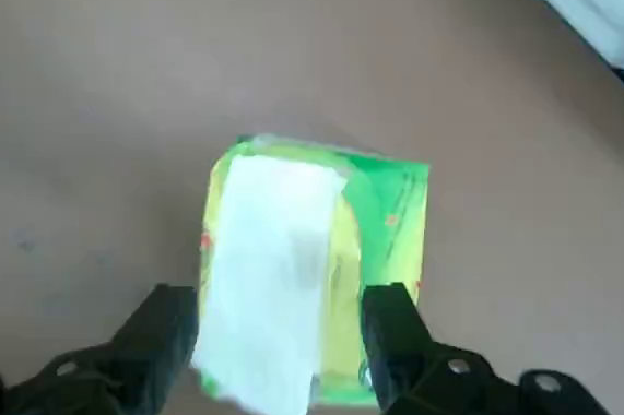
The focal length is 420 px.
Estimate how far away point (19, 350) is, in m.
0.23
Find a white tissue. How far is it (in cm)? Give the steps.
Location: (258, 343)
Edges: (211, 277), (321, 297)
Span in pixels = √((321 − 211)² + (297 − 277)²) = 112 px
True span ≈ 5.5 cm
Depth = focal length × true span / span in pixels = 420 × 5.5 / 112 = 20.6 cm
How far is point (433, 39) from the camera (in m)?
0.27
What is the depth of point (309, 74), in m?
0.26
